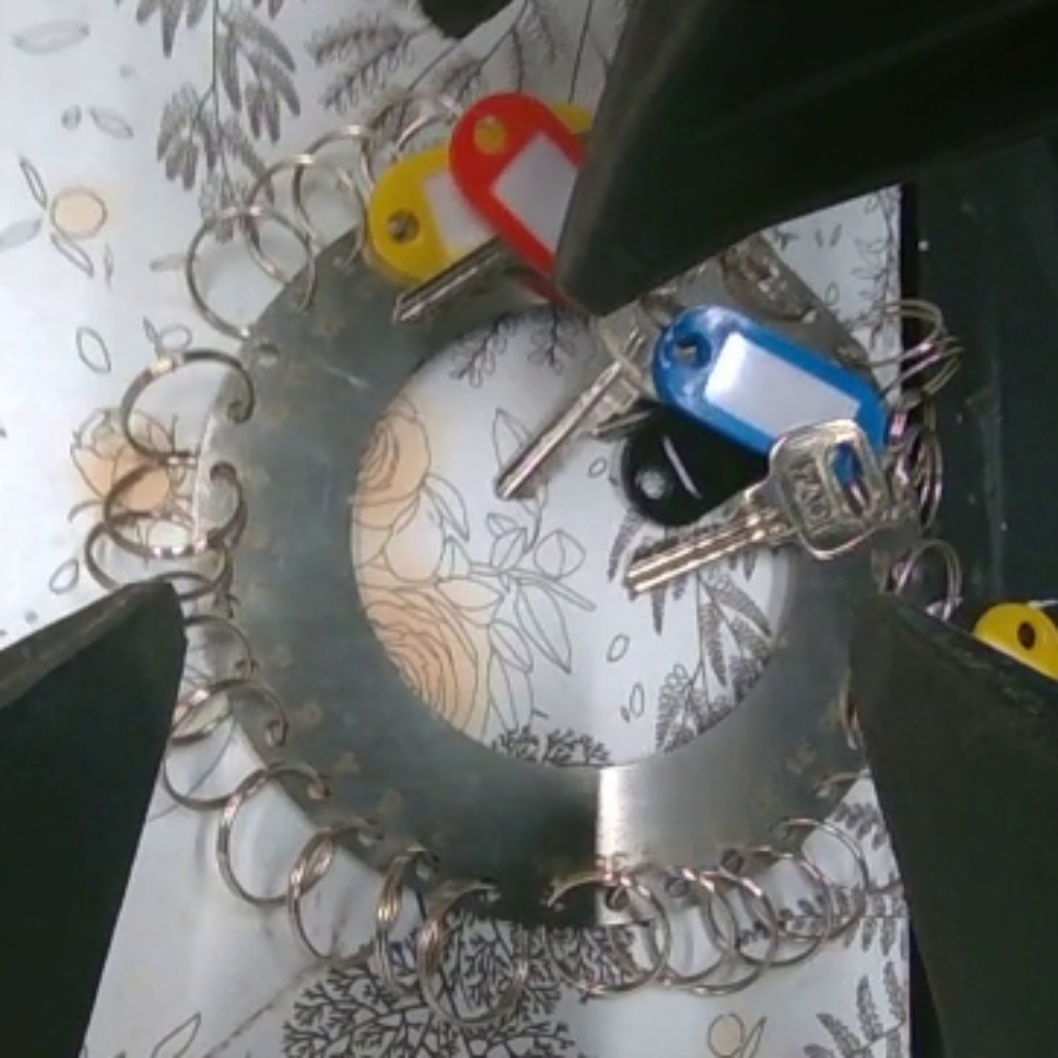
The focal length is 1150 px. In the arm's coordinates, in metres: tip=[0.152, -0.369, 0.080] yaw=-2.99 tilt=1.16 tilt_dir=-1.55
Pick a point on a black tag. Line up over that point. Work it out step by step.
Black tag: pixel (683, 467)
Where the gripper would land: (422, 661)
Error right in the picture ≈ 0.048 m
Error up in the picture ≈ 0.038 m
Picture right, in the arm's axes = (cos(yaw), sin(yaw)) = (cos(-2.99), sin(-2.99)) = (-0.989, -0.151)
Picture up, in the arm's axes = (-sin(yaw), cos(yaw)) = (0.151, -0.989)
Move = error right × picture right + error up × picture up = 0.048 × (-0.989, -0.151) + 0.038 × (0.151, -0.989) = (-0.042, -0.045) m
Target = tip + move = (0.152, -0.369) + (-0.042, -0.045) = (0.110, -0.414) m
Length of the move = √((-0.042)² + (-0.045)²) = 0.062 m
Lined up to begin with (within 0.02 m)? 0.062 ≥ 0.02, so no
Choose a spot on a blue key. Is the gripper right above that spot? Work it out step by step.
Blue key: pixel (730, 371)
Where the gripper would land: (422, 661)
Error right in the picture ≈ 0.055 m
Error up in the picture ≈ 0.055 m
Picture right, in the arm's axes = (cos(yaw), sin(yaw)) = (cos(-2.99), sin(-2.99)) = (-0.989, -0.151)
Picture up, in the arm's axes = (-sin(yaw), cos(yaw)) = (0.151, -0.989)
Move = error right × picture right + error up × picture up = 0.055 × (-0.989, -0.151) + 0.055 × (0.151, -0.989) = (-0.046, -0.063) m
Target = tip + move = (0.152, -0.369) + (-0.046, -0.063) = (0.106, -0.432) m
Length of the move = √((-0.046)² + (-0.063)²) = 0.078 m
Lined up (within 0.02 m)? 0.078 ≥ 0.02, so no
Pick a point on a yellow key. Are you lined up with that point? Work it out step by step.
Yellow key: pixel (1015, 628)
Where the gripper would land: (422, 661)
Error right in the picture ≈ 0.125 m
Error up in the picture ≈ 0.011 m
Picture right, in the arm's axes = (cos(yaw), sin(yaw)) = (cos(-2.99), sin(-2.99)) = (-0.989, -0.151)
Picture up, in the arm's axes = (-sin(yaw), cos(yaw)) = (0.151, -0.989)
Move = error right × picture right + error up × picture up = 0.125 × (-0.989, -0.151) + 0.011 × (0.151, -0.989) = (-0.122, -0.030) m
Target = tip + move = (0.152, -0.369) + (-0.122, -0.030) = (0.030, -0.399) m
Length of the move = √((-0.122)² + (-0.030)²) = 0.126 m
Lined up (within 0.02 m)? 0.126 ≥ 0.02, so no
